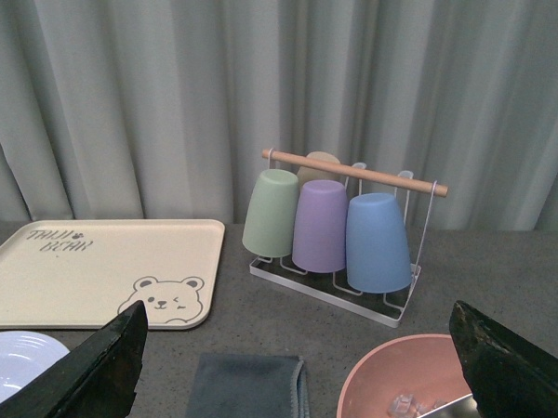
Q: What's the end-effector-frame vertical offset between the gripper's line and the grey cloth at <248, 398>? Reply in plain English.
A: A correction of 27.2 cm down.
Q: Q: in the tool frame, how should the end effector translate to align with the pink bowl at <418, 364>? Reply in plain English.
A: About 13.8 cm to the right and 21.2 cm down.
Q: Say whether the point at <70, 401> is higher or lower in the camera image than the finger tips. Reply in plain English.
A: In the camera image, the point at <70, 401> appears lower than the finger tips.
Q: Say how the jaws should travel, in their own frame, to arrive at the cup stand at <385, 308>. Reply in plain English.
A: The hand-frame displacement from the fingertips to the cup stand at <385, 308> is 15.8 cm to the right, 27.3 cm down and 29.9 cm forward.
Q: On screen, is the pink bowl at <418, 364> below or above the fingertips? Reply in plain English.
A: The pink bowl at <418, 364> appears below the fingertips in the 2D image.
